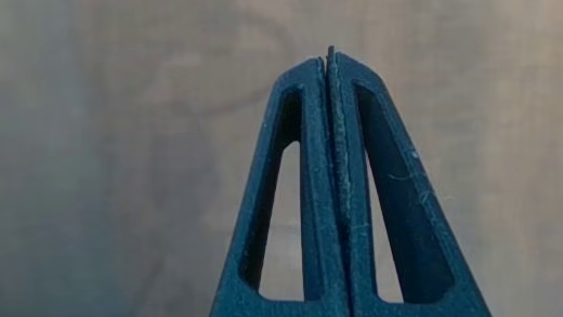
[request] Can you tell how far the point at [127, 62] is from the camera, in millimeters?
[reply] 425
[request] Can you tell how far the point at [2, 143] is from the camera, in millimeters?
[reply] 449
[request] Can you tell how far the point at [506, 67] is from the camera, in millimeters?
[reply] 431
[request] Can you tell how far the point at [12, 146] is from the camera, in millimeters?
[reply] 450
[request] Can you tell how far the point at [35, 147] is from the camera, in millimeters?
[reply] 450
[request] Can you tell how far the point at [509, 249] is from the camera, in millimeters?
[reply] 489
